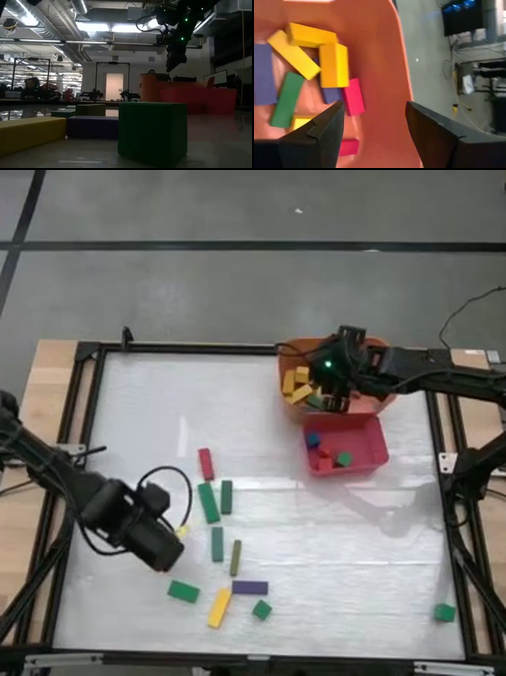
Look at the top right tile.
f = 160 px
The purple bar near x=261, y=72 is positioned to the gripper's left.
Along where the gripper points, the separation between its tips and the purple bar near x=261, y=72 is 0.091 m.
